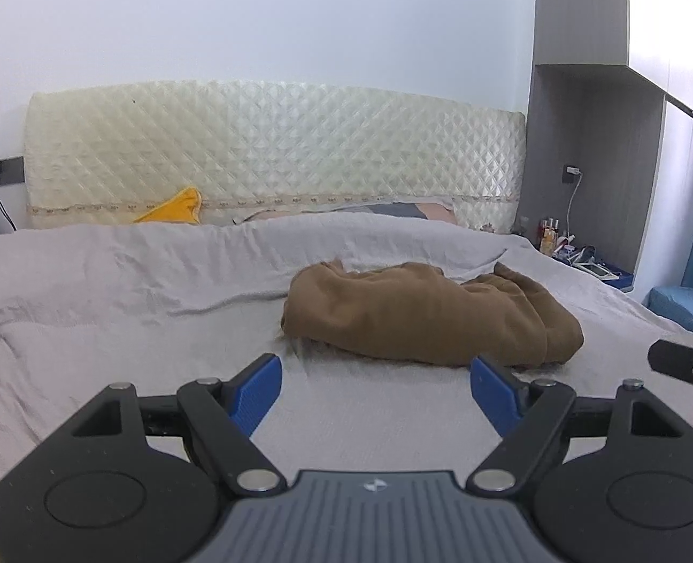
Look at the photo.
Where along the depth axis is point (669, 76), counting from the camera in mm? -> About 1205 millimetres.
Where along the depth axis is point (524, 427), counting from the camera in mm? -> About 77 millimetres.
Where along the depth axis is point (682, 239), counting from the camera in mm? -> About 1723 millimetres.
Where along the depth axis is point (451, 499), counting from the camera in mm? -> About 57 millimetres.
